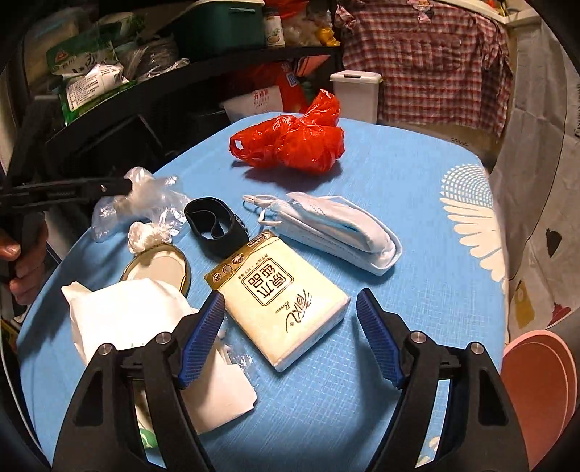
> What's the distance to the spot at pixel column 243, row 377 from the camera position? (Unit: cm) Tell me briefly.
Estimated at 10 cm.
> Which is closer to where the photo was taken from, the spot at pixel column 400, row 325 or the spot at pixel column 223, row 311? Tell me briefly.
The spot at pixel column 400, row 325 is nearer the lens.
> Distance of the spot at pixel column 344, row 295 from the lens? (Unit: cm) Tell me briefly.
I'd estimate 11 cm.
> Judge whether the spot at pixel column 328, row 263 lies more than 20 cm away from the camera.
No.
